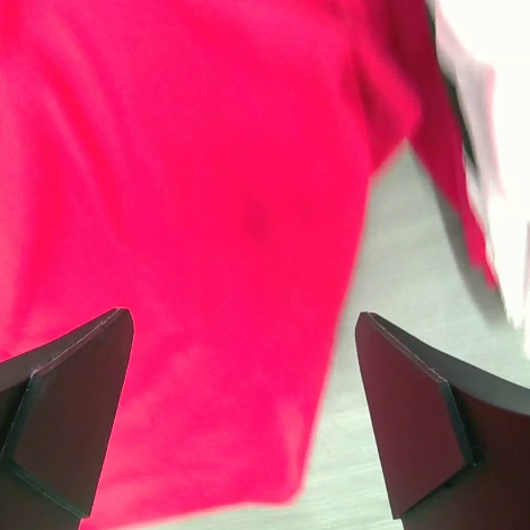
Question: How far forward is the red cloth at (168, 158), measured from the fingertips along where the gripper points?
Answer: 101 millimetres from the fingertips.

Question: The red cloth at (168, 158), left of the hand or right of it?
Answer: left

